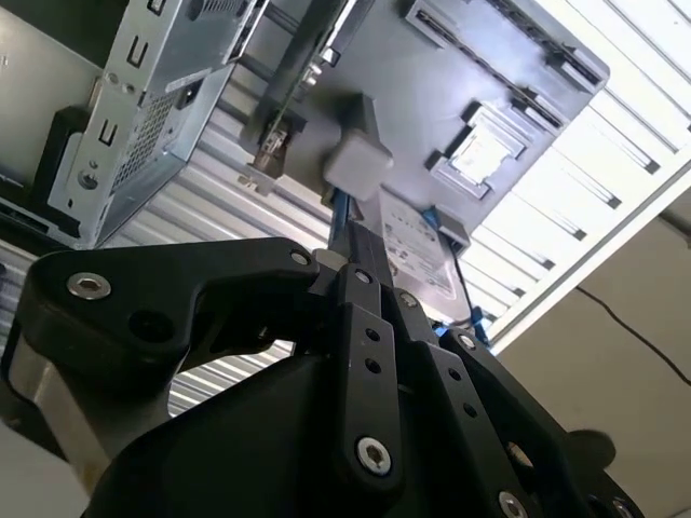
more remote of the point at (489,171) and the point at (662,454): the point at (662,454)
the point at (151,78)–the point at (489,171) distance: 263 millimetres
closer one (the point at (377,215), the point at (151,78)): the point at (151,78)
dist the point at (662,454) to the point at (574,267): 2093 millimetres
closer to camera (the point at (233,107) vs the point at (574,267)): the point at (233,107)
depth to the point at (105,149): 186 millimetres
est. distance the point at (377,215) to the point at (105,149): 181 millimetres
